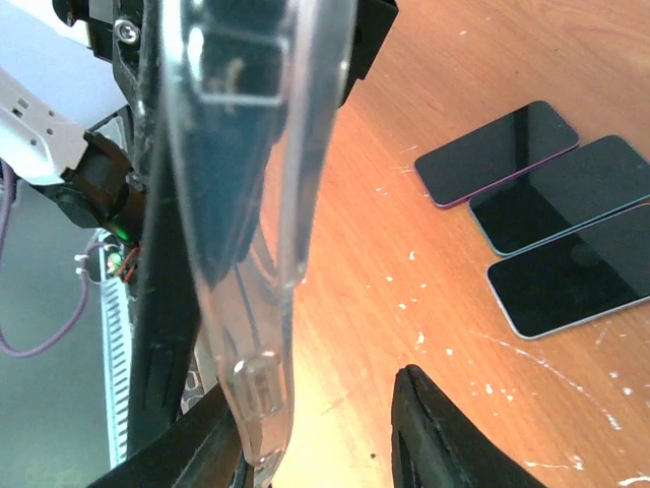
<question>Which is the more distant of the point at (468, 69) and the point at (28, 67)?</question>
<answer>the point at (28, 67)</answer>
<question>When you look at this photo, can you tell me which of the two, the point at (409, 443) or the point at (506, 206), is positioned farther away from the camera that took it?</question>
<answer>the point at (506, 206)</answer>
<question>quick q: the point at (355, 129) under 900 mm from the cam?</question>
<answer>yes</answer>
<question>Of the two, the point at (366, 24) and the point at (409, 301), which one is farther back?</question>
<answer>the point at (409, 301)</answer>
